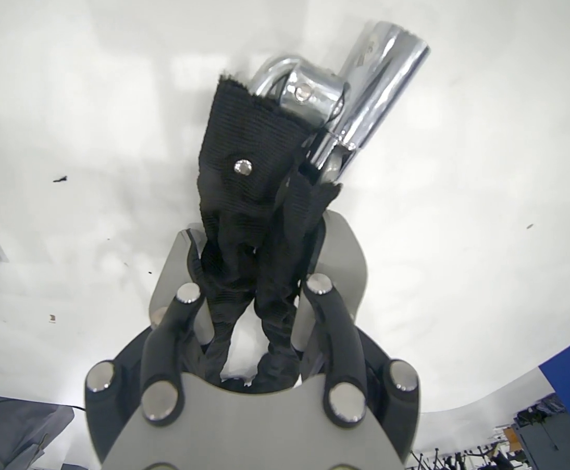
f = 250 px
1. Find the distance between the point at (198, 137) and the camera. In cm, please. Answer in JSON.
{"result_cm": 8.1}
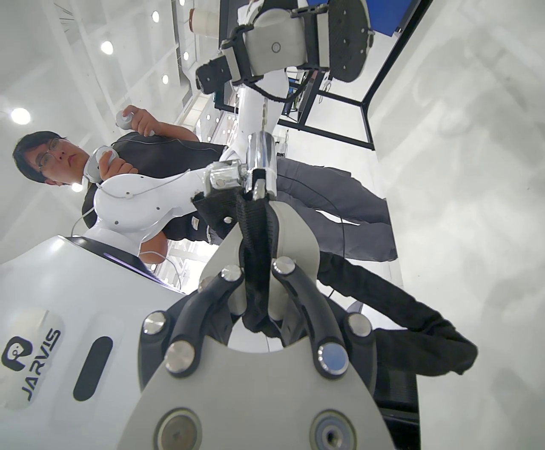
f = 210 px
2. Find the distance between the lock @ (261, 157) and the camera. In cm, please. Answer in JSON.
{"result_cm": 12.3}
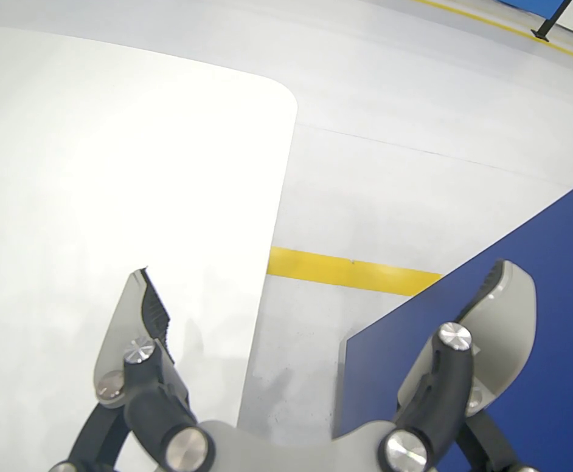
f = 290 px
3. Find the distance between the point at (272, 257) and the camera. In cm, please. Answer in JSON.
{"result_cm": 90.0}
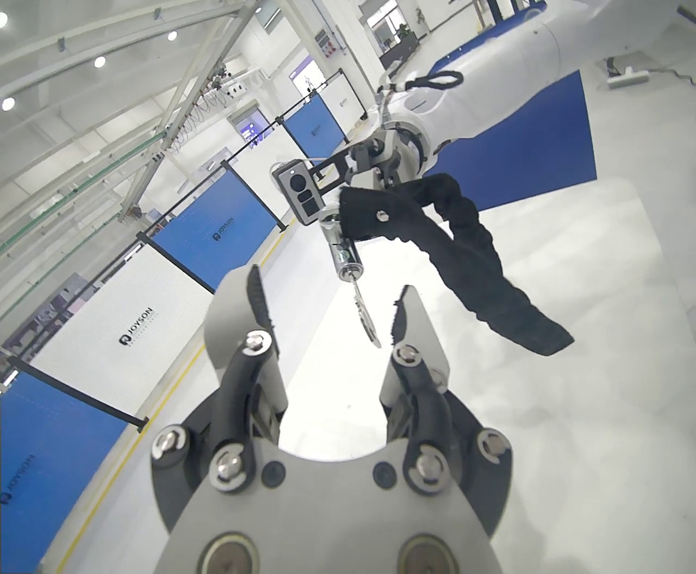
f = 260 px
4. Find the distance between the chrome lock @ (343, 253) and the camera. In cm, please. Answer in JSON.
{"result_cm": 17.3}
